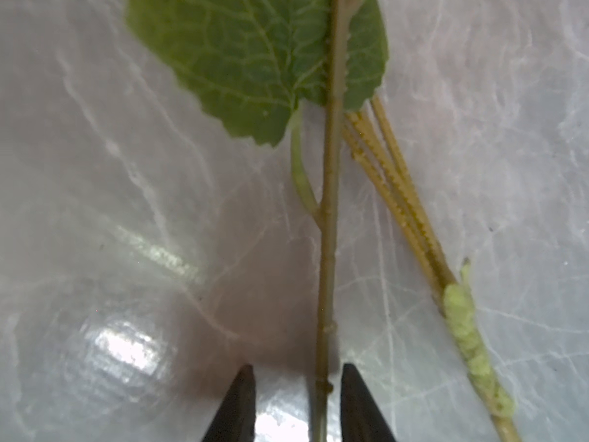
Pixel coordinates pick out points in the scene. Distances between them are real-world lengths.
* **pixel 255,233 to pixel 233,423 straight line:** 43 millimeters
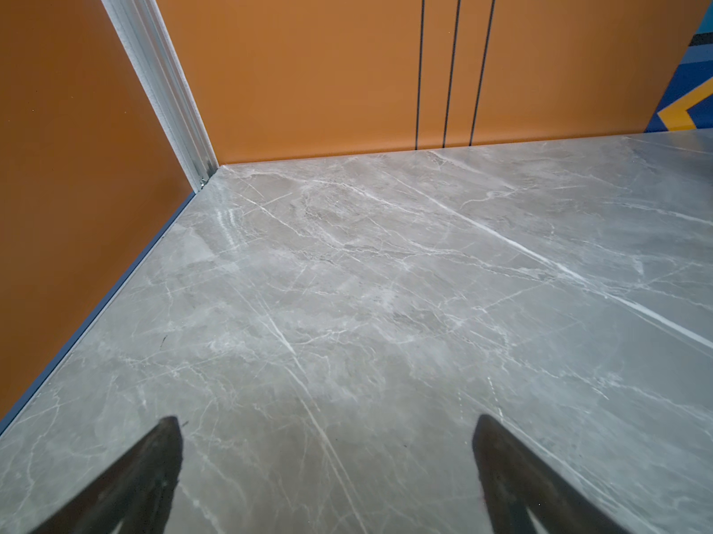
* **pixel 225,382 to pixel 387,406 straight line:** 107 millimeters
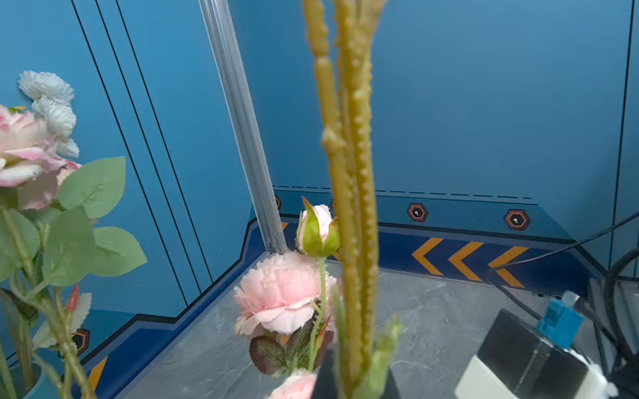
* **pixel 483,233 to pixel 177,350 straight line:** 630 millimeters
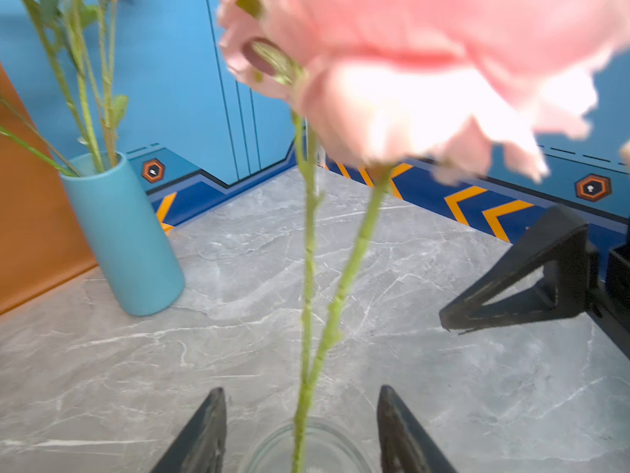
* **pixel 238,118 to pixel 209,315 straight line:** 430 millimeters
